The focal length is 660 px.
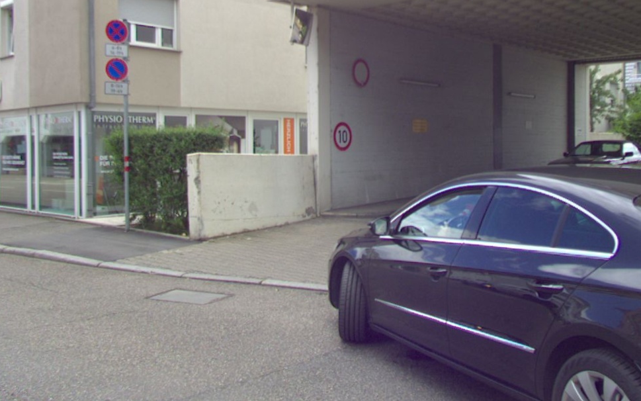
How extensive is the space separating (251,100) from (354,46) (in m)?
5.12

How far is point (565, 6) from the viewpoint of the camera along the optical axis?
42.5 ft

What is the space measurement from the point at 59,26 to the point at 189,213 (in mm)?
6638

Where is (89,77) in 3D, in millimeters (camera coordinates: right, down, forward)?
(-5032, -2603, 14255)

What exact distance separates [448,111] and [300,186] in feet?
17.3

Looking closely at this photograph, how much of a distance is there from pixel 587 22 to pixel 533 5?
250cm

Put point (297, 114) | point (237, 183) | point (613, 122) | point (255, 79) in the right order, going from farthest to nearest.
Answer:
point (613, 122), point (297, 114), point (255, 79), point (237, 183)

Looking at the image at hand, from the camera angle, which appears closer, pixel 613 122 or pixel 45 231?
pixel 45 231

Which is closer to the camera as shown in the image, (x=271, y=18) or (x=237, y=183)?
(x=237, y=183)

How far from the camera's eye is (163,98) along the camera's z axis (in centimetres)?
1565

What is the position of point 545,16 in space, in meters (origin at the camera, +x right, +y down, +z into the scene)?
(4.69, -3.73, 13.47)

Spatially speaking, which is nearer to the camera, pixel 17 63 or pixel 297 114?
pixel 17 63

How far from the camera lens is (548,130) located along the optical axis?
788 inches

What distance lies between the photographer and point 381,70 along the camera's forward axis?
1389cm

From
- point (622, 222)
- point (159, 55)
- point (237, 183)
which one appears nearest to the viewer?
point (622, 222)

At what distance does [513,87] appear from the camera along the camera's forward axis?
18.3 m

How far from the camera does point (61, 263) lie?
9.76 m

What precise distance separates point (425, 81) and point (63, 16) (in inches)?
327

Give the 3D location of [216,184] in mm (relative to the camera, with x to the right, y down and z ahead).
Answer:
(-1709, -252, 10877)

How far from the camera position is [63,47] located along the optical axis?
14603mm

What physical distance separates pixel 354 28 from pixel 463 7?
2189mm

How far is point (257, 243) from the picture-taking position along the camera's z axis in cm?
1046

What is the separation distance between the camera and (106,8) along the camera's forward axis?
14438mm
